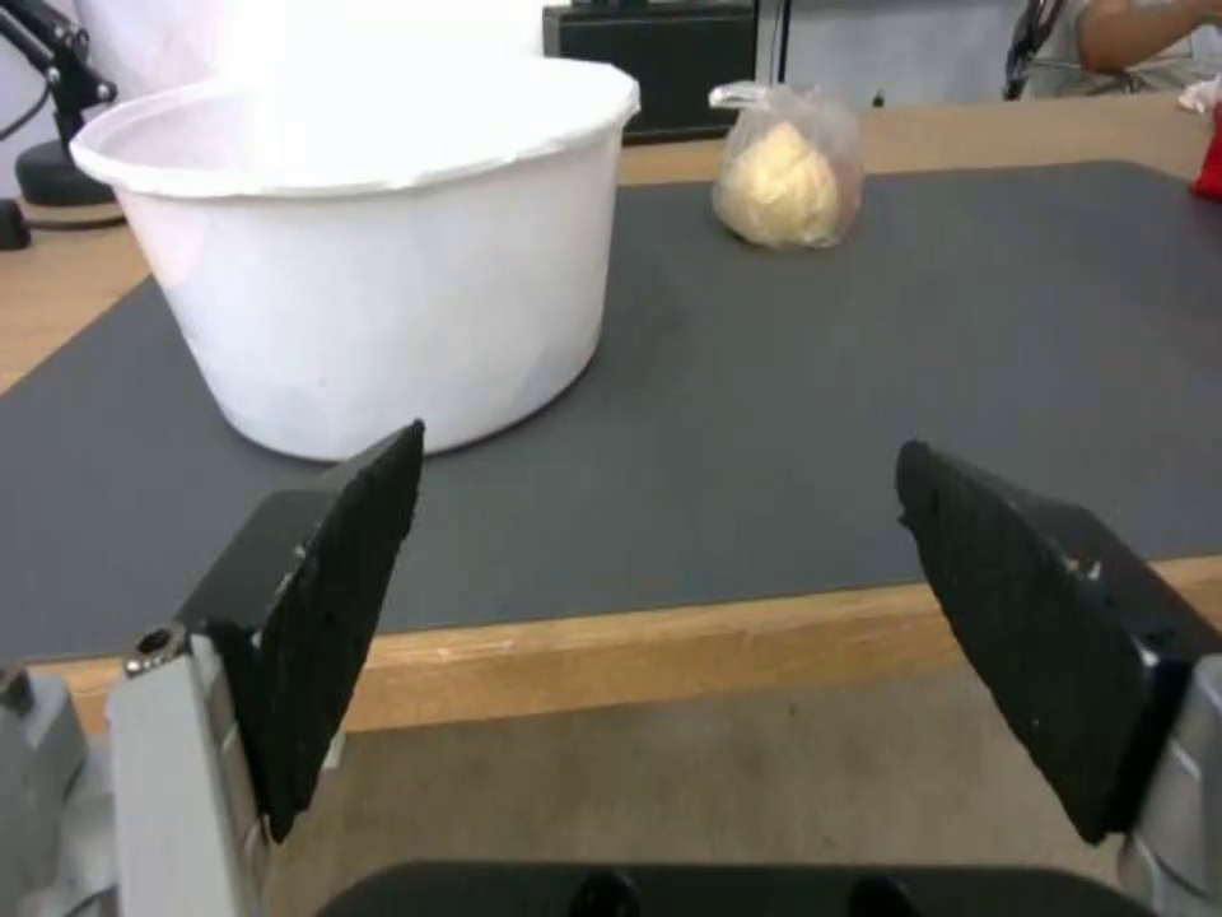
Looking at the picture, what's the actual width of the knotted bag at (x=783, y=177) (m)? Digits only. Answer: 0.091
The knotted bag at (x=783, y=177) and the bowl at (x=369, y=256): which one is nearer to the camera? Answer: bowl
